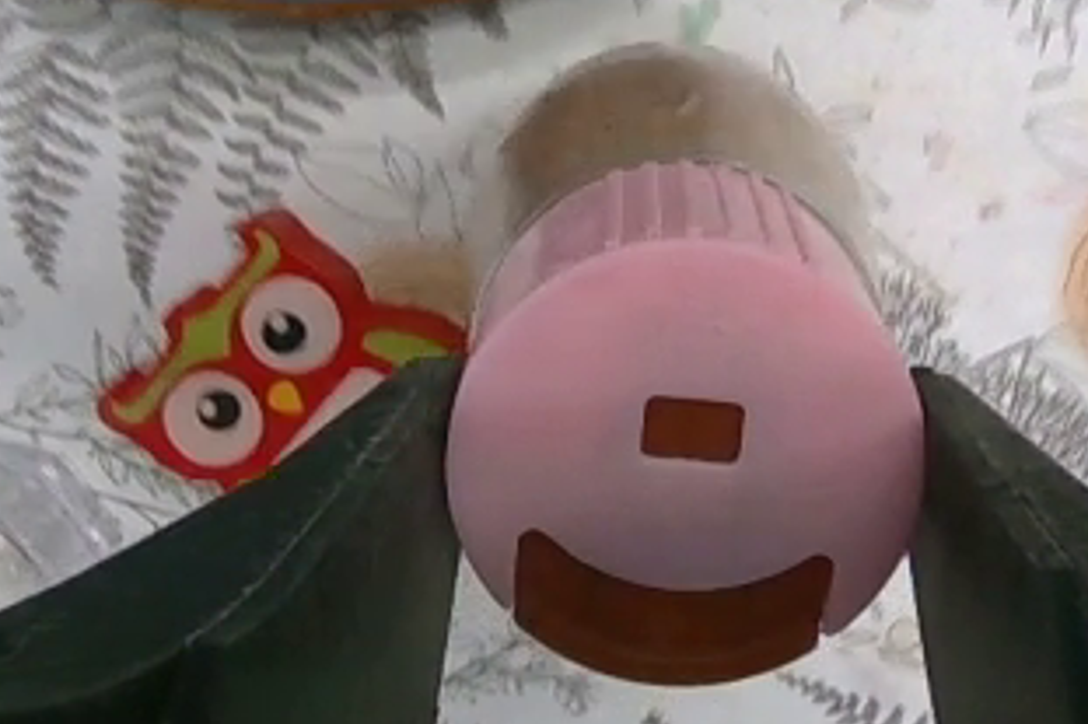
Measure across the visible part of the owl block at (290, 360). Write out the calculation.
True size ≈ 4.7 cm
Edges: (196, 476), (360, 276)
Apparent size = √((360 − 196)² + (476 − 276)²) = 259 px
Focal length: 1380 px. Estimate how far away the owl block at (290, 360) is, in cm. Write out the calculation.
Distance from the camera = focal length × true size ÷ apparent size = 1380 × 4.7 ÷ 259 = 25.0 cm
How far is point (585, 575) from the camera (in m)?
0.13
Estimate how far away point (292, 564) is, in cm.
9.1
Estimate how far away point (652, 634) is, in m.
0.13
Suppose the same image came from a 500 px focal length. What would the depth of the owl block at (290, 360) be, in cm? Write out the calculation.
Distance from the camera = focal length × true size ÷ apparent size = 500 × 4.7 ÷ 259 = 9.1 cm
